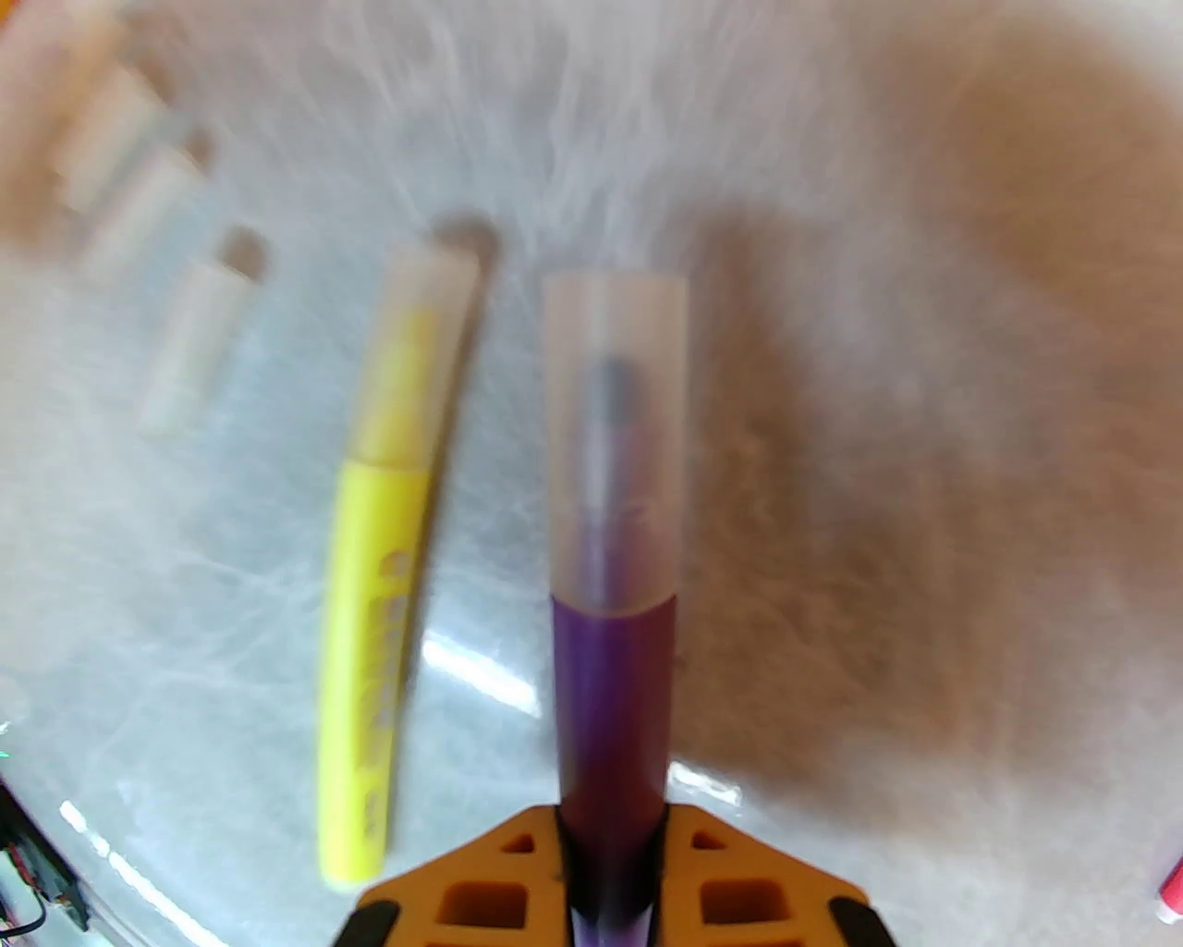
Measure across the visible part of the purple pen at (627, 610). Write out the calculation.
Actual size ≈ 1.4 cm
Opposite edges: (553, 610), (675, 610)
Apparent size = 675 − 553 = 122 px
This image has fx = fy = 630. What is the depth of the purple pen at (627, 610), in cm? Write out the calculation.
Depth = focal length × actual size / apparent size = 630 × 1.4 / 122 = 7.2 cm
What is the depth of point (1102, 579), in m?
0.089
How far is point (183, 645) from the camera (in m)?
0.122
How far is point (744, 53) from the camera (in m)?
0.085
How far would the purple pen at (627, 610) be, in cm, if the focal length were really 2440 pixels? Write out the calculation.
Depth = focal length × actual size / apparent size = 2440 × 1.4 / 122 = 28.0 cm
